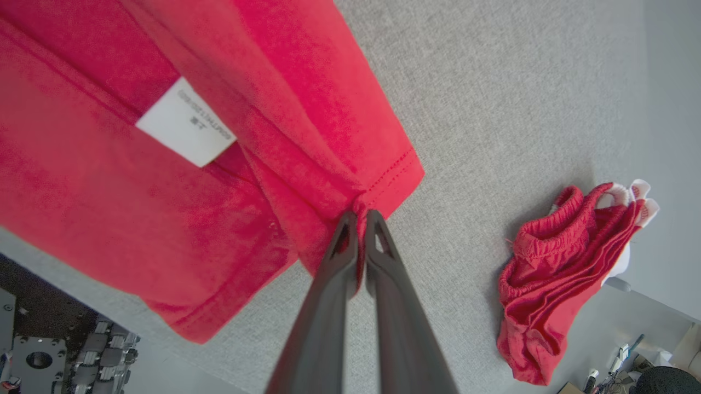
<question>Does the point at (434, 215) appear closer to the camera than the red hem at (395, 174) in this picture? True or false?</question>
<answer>false</answer>
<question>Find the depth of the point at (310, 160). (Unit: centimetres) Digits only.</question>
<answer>11.4</answer>
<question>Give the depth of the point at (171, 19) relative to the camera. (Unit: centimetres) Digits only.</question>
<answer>8.6</answer>
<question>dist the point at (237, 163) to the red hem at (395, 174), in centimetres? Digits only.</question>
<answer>7.2</answer>
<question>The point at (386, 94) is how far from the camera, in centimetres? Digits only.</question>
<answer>13.3</answer>
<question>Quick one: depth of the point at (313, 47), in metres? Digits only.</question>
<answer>0.104</answer>
